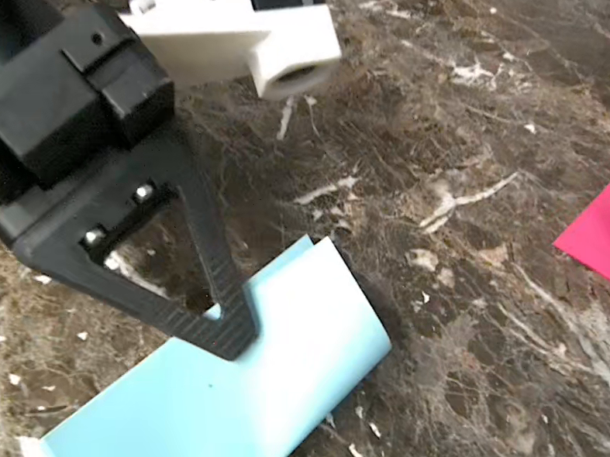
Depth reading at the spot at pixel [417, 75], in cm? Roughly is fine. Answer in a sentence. The spot at pixel [417, 75] appears at a camera distance of 37 cm.
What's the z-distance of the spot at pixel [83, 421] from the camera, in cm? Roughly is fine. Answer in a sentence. The distance from the camera to the spot at pixel [83, 421] is 18 cm.
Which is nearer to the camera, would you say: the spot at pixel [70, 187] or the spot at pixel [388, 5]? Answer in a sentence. Of the two, the spot at pixel [70, 187] and the spot at pixel [388, 5], the one nearest the camera is the spot at pixel [70, 187].
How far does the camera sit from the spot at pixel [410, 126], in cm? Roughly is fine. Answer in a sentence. From the lens, the spot at pixel [410, 126] is about 34 cm away.
